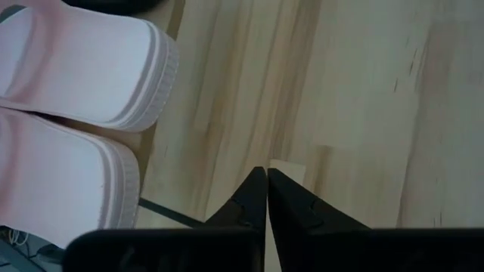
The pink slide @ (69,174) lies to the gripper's left.
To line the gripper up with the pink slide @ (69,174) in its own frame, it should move 12.7 cm to the left and 2.3 cm down.
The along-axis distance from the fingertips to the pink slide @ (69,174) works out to 4.7 cm.
